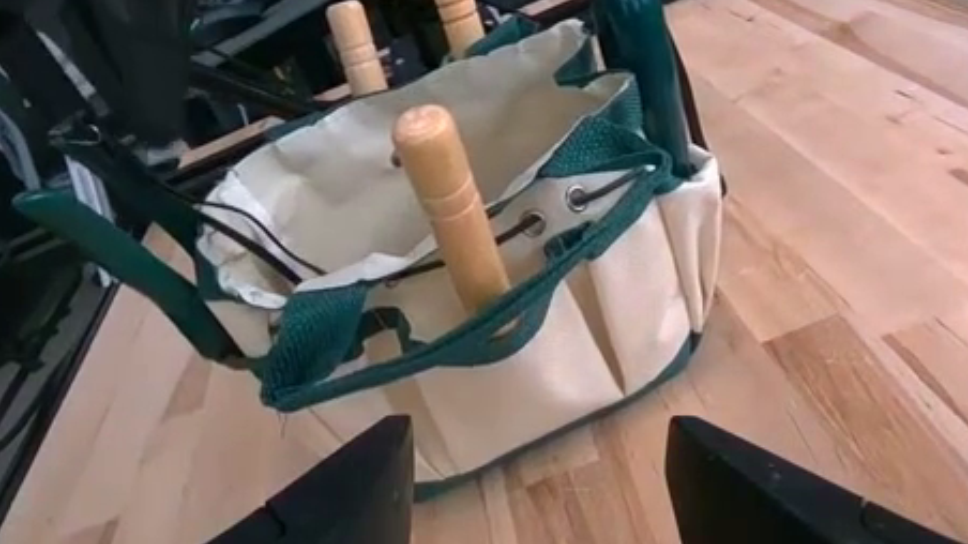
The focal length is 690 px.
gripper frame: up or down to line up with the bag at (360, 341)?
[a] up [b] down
b
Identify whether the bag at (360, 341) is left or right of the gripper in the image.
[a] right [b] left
b
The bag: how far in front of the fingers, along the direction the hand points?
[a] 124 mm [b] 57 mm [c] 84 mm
a
